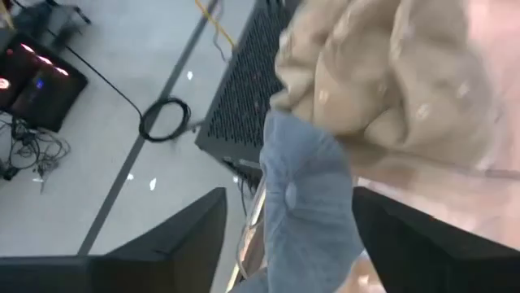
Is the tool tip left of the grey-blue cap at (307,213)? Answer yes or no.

Yes.

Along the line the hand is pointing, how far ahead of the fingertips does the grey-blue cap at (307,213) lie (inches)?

1.6 inches.

